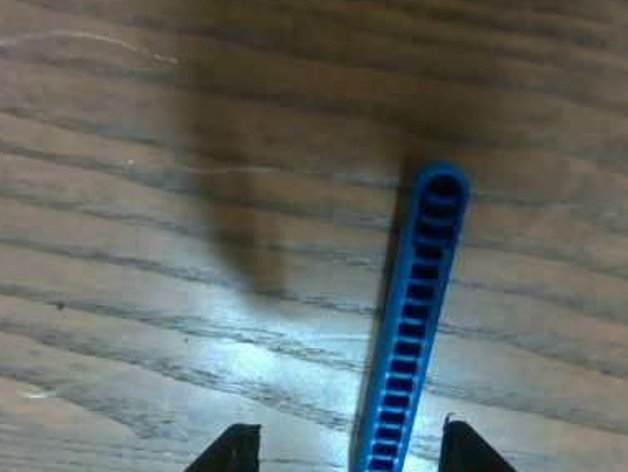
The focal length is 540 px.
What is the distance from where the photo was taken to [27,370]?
0.425 feet

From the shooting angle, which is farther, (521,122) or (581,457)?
(581,457)

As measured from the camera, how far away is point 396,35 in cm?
10.4

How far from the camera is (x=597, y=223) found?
0.371ft

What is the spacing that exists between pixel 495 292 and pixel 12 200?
10.7cm

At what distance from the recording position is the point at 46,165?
115mm

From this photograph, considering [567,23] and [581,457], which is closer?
[567,23]

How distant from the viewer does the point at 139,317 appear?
0.124 metres

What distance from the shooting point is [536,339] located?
0.399ft

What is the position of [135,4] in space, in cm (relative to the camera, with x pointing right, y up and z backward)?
(-3.4, 4.4, -10.5)

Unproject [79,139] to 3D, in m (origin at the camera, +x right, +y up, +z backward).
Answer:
(-0.048, 0.020, -0.113)

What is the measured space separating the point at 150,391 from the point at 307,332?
0.136 ft

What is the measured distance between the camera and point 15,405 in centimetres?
13.3

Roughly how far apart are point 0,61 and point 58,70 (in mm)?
11

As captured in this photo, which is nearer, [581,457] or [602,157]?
[602,157]

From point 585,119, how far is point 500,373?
0.197 ft

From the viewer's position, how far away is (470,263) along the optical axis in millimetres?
117

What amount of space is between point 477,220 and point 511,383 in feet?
0.139

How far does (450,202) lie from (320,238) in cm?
2.9

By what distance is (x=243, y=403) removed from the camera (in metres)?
0.130

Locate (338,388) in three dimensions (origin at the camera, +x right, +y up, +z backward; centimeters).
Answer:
(0.6, -3.7, -12.7)
